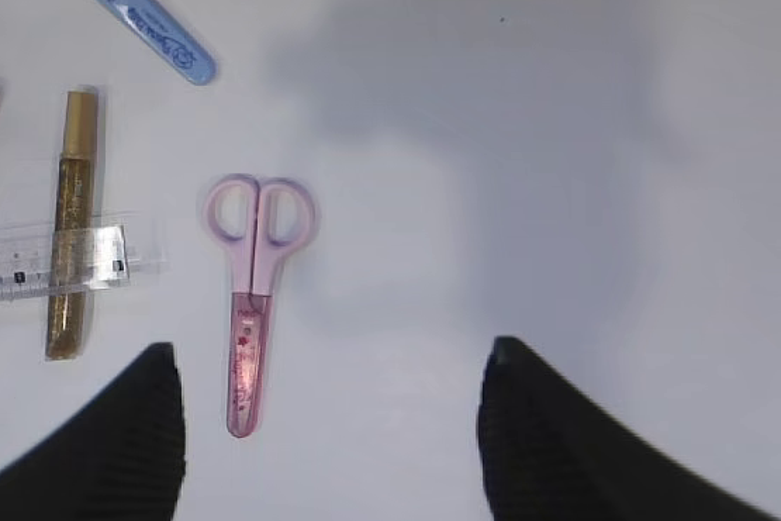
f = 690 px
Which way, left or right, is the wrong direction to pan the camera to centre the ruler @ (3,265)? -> Right
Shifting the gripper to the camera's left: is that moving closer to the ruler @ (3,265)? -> Yes
